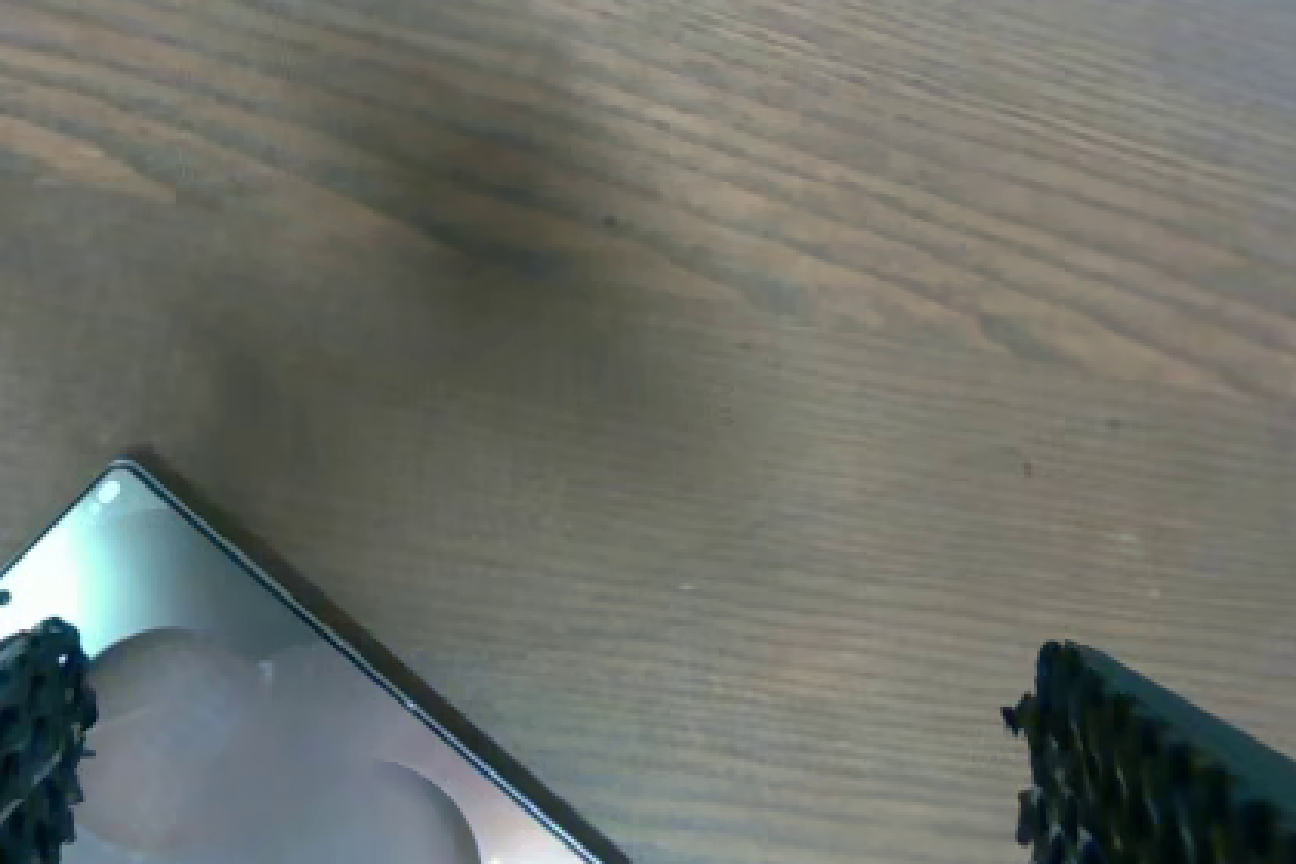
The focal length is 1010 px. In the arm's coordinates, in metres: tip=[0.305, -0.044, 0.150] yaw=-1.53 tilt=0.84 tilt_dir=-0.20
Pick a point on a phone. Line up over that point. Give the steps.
Phone: at (285, 776)
Where the gripper would land: (404, 703)
Offset right in the picture ≈ -0.025 m
Offset up in the picture ≈ -0.016 m
Picture right, in the arm's axes = (cos(yaw), sin(yaw)) = (cos(-1.53), sin(-1.53)) = (0.041, -0.999)
Picture up, in the arm's axes = (-sin(yaw), cos(yaw)) = (0.999, 0.041)
Move = offset right × picture right + offset up × picture up = -0.025 × (0.041, -0.999) + (-0.016) × (0.999, 0.041) = (-0.017, 0.024) m
Target = tip + move = (0.305, -0.044) + (-0.017, 0.024) = (0.288, -0.020) m
Distance to move = √((-0.017)² + 0.024²) = 0.029 m
Already lined up (within 0.02 m)? 0.029 ≥ 0.02, so no
